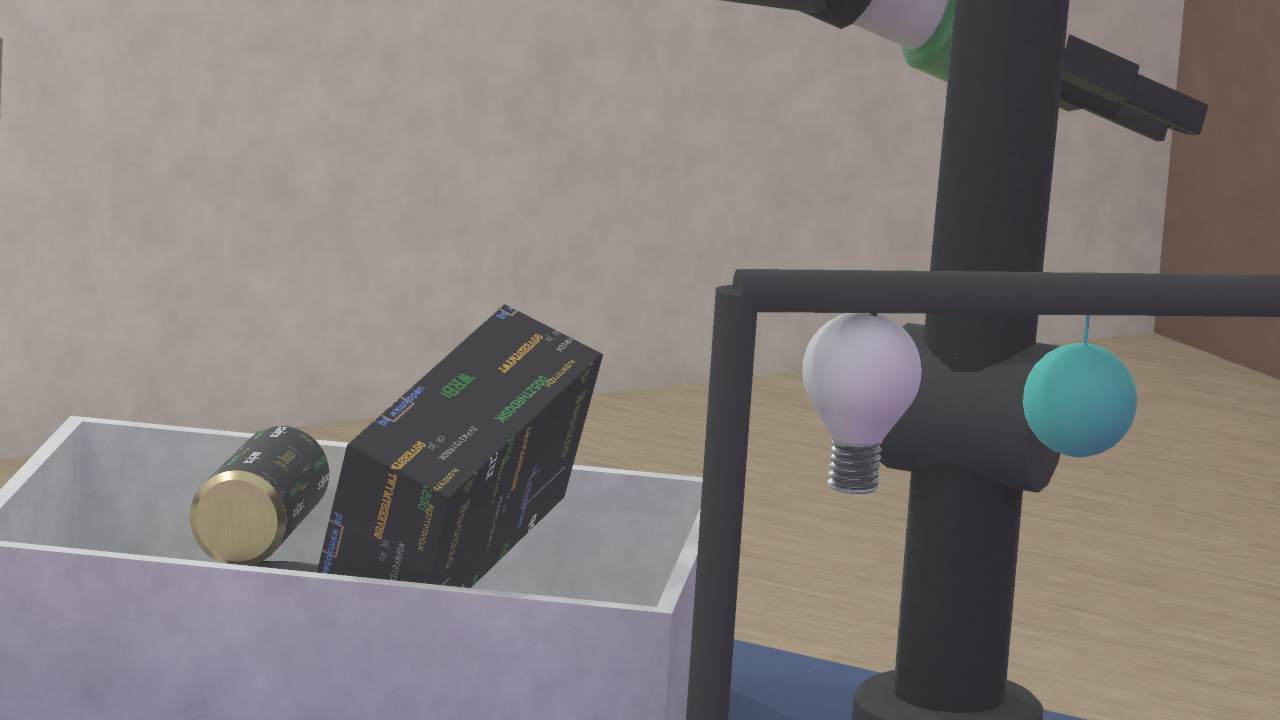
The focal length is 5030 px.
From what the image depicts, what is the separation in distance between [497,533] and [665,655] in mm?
146

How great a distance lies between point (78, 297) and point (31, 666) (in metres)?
3.712

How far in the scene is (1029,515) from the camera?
6.367 meters

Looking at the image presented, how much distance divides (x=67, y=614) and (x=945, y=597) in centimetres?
47.1

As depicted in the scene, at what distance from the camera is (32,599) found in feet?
8.622

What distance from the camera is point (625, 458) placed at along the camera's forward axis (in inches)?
256.11

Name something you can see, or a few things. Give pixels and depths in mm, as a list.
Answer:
- bulb [860,391]: 2453 mm
- box [464,458]: 2613 mm

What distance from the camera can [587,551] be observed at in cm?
284.5

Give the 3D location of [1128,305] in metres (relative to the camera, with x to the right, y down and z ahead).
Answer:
(0.242, -0.027, 2.488)

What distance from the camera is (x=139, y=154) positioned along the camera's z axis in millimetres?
6320

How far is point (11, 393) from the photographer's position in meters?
6.301

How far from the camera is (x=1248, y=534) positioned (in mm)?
6347

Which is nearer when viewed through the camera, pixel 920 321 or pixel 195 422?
pixel 195 422

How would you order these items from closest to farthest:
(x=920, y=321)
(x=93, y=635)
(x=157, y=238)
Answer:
(x=93, y=635) < (x=157, y=238) < (x=920, y=321)

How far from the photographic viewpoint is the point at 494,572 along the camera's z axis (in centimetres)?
285.6

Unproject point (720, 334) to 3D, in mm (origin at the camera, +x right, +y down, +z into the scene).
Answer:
(39, -12, 2450)

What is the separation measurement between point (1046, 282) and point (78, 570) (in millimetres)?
534

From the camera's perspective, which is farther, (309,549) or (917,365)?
(309,549)
